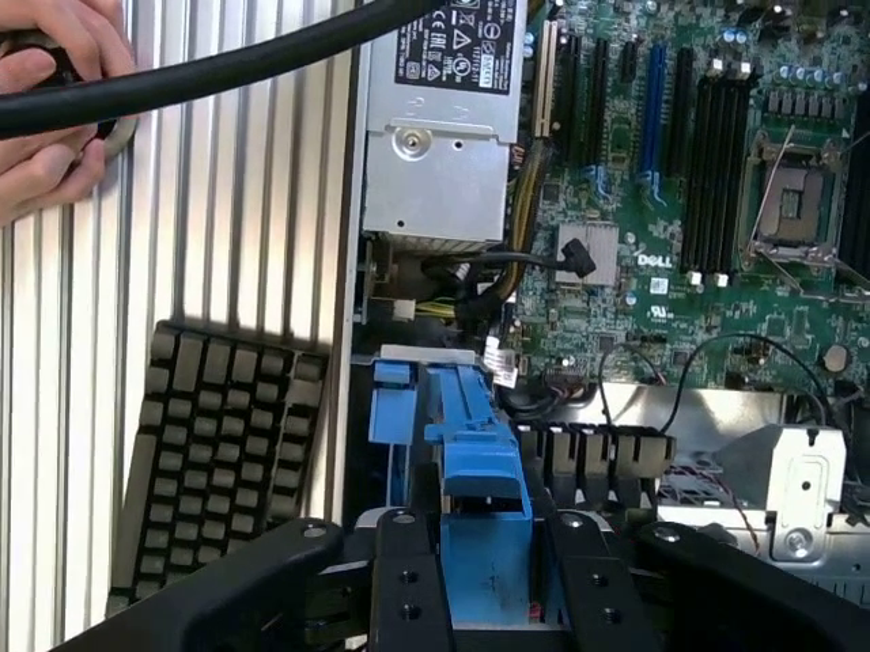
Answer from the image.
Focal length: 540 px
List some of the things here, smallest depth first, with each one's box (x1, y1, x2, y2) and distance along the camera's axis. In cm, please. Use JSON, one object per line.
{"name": "blue plastic bracket", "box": [425, 367, 533, 625], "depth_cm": 11.5}
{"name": "silver power supply", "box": [363, 0, 526, 251], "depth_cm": 23.3}
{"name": "blue plastic bracket", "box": [368, 361, 417, 446], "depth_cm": 25.2}
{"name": "green motherboard", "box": [504, 0, 870, 390], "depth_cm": 39.1}

